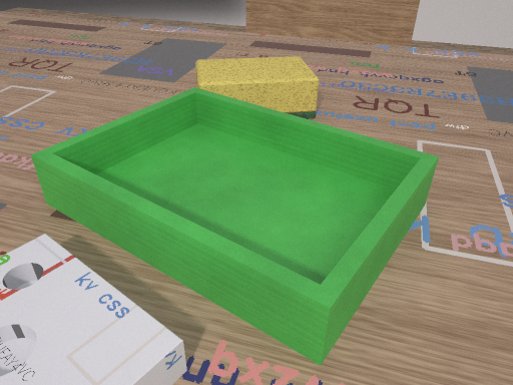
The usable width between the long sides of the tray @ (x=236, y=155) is 12.3 centimeters.
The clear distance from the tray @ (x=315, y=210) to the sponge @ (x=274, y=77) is 0.5 centimeters.
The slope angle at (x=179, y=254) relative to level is 90°.
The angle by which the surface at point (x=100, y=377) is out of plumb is 90°.
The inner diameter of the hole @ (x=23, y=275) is 1.6 centimeters.
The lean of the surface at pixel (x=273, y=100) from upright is 0°.
